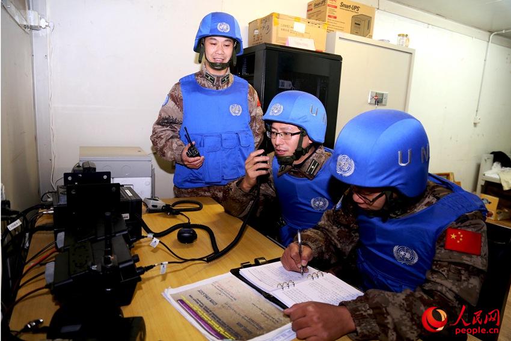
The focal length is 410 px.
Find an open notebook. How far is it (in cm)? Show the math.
Position in the image: (296, 285)
Edge pixels: (231, 270), (361, 294)
Span in the image = sqrt((361 - 231)**2 + (294 - 270)**2) = 132 px
True span ~ 34.2 cm
Depth = focal length * true span / span in the image = 410 * 34.2 / 132 = 106.2 cm
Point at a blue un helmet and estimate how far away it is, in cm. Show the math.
Position in the image: (383, 152)
Edge pixels: (336, 145), (428, 159)
Span in the image = sqrt((428 - 336)**2 + (159 - 145)**2) = 93 px
True span ~ 24.3 cm
Depth = focal length * true span / span in the image = 410 * 24.3 / 93 = 107.1 cm
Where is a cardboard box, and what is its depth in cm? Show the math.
Position in the image: (286, 30)
Edge pixels: (248, 28), (326, 32)
Span in the image = sqrt((326 - 248)**2 + (32 - 28)**2) = 78 px
True span ~ 47.9 cm
Depth = focal length * true span / span in the image = 410 * 47.9 / 78 = 251.8 cm
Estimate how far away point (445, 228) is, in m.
1.069
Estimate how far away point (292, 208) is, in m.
1.623
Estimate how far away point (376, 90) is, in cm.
303.0
